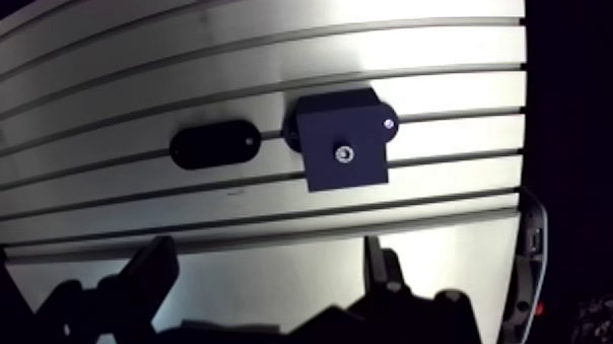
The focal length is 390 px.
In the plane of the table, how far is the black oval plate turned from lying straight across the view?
7°
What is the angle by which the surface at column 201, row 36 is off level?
0°
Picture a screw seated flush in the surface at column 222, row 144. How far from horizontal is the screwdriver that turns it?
68°
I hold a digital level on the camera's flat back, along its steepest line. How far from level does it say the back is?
24°
